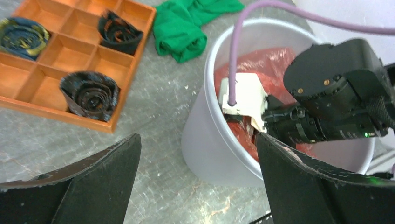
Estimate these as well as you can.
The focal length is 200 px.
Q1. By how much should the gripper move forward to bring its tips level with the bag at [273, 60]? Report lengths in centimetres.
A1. about 18 centimeters

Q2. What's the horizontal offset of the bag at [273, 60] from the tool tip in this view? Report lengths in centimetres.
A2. right 12 centimeters

